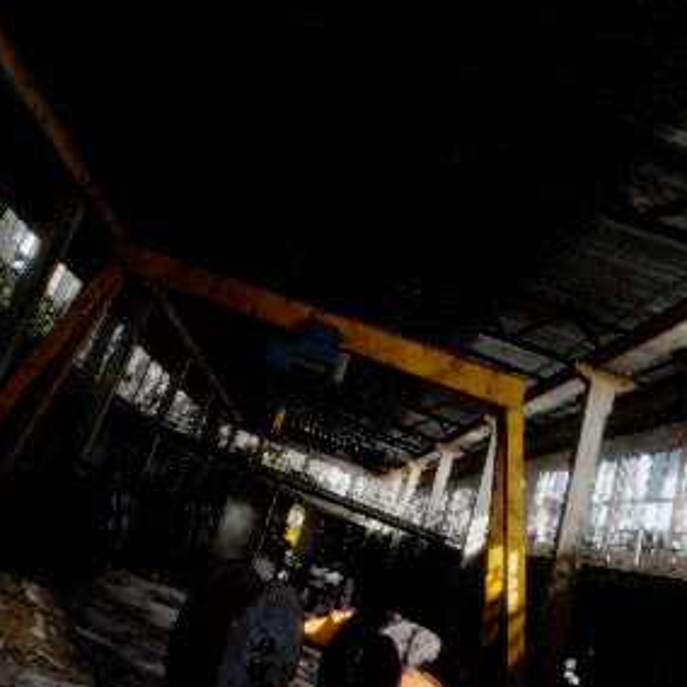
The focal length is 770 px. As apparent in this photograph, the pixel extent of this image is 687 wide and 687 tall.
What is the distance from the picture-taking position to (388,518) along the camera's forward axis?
2710 cm

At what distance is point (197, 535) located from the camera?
4021cm

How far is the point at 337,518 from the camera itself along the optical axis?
6453 cm

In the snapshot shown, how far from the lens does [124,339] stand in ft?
84.8

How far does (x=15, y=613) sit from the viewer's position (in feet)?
38.5

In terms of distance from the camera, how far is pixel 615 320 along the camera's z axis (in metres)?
19.2

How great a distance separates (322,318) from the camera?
17115 millimetres

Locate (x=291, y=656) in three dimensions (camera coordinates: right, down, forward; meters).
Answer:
(-0.86, 4.39, 12.67)

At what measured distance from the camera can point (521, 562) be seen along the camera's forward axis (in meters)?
15.5

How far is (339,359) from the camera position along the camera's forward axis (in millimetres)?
16663
